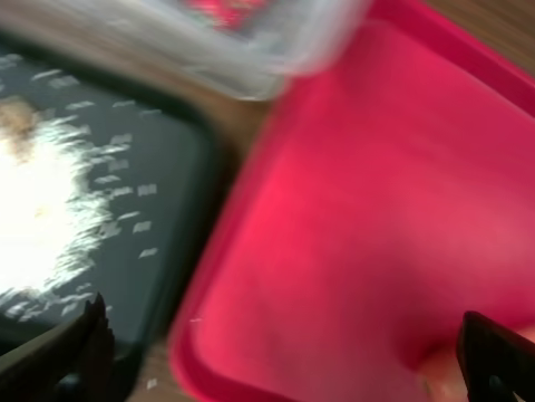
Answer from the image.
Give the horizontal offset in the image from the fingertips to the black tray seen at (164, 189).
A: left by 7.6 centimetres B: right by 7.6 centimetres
A: left by 7.6 centimetres
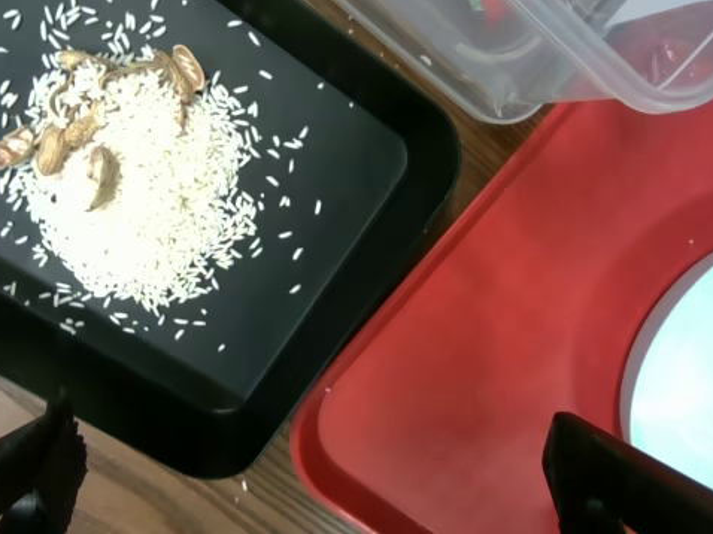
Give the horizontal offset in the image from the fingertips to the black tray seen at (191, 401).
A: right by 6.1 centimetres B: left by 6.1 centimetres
B: left by 6.1 centimetres
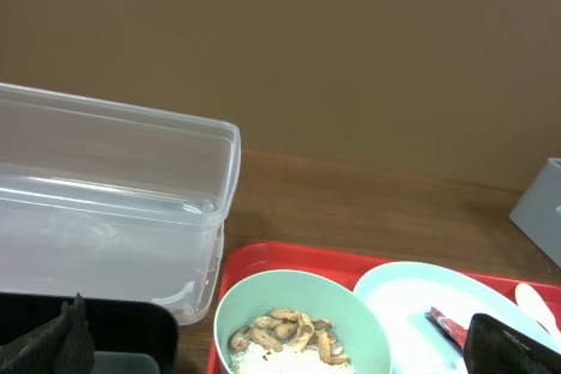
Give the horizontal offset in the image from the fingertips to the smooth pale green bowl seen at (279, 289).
Right by 0.1 centimetres
